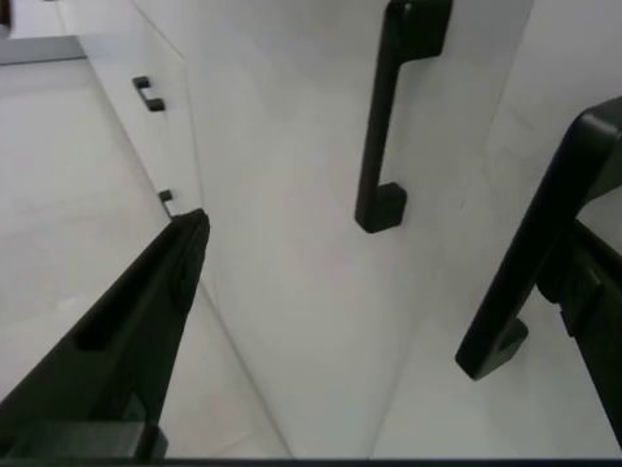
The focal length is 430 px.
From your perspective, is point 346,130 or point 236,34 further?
point 236,34

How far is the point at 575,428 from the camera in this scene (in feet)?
0.432

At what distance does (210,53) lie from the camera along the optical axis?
395 millimetres

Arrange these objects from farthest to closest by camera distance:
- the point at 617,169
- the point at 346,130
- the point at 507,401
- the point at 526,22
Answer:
the point at 346,130 → the point at 507,401 → the point at 526,22 → the point at 617,169

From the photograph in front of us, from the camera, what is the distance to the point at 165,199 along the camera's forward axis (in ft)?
2.776

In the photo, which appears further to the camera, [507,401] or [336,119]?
[336,119]

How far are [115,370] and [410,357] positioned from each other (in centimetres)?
17.5

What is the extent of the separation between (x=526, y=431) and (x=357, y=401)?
182mm

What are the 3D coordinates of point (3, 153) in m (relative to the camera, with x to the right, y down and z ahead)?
(-0.889, -0.231, 1.282)

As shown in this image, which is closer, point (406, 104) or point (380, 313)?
point (406, 104)

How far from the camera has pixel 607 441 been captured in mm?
124

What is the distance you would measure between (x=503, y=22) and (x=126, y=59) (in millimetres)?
884

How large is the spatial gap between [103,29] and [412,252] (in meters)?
1.061

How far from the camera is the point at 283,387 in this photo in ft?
1.857

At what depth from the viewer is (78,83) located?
1.594 metres

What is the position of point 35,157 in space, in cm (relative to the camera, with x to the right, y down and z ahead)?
(-79.3, -21.9, 127.2)

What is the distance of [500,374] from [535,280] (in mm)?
64

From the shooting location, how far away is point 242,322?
659 mm

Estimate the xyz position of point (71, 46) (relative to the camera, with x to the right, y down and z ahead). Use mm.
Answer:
(-838, -660, 1538)

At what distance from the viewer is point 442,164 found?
0.155 m

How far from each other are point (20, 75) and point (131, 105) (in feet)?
3.169

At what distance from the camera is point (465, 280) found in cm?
16.1

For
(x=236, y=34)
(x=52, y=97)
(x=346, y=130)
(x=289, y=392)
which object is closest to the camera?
(x=346, y=130)
